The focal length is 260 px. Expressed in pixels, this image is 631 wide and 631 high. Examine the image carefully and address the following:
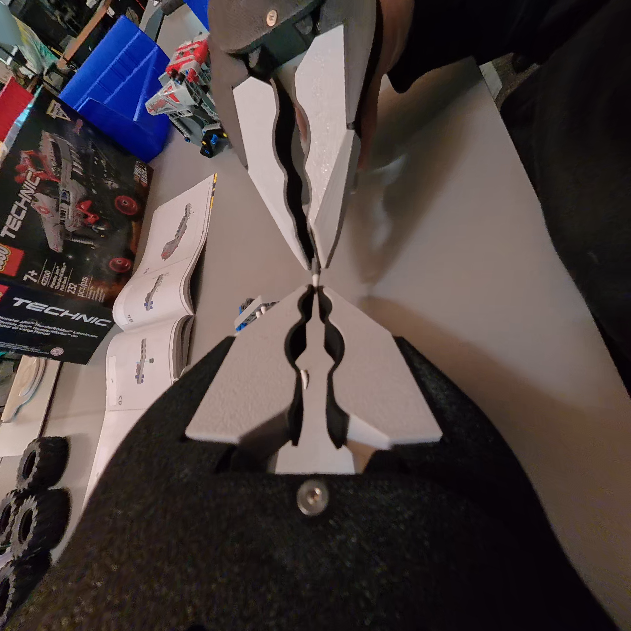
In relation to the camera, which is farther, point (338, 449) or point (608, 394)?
point (338, 449)

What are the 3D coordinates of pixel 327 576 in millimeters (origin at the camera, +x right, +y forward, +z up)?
(2, 41, -40)

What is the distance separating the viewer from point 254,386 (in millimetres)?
77

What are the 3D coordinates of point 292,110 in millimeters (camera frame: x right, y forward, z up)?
(-12, 142, 110)

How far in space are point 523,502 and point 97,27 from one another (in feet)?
12.143

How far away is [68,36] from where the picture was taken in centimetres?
241.0

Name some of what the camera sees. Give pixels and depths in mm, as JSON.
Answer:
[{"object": "part-built vehicle", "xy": [191, 99], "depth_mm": 270}, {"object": "set box", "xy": [58, 222], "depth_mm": 308}]

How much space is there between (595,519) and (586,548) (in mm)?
12

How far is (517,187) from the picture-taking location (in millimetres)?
157

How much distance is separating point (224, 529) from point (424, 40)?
252mm

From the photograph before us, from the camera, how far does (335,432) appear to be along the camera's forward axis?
0.078 meters

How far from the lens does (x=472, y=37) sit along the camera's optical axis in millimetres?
169

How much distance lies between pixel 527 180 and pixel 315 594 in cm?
20.9

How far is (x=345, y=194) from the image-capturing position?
0.132 meters

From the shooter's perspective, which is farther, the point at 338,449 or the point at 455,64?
the point at 455,64

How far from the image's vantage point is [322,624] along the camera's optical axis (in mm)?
37

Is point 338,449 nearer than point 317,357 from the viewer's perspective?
Yes

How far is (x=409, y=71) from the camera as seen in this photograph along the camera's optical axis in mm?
180
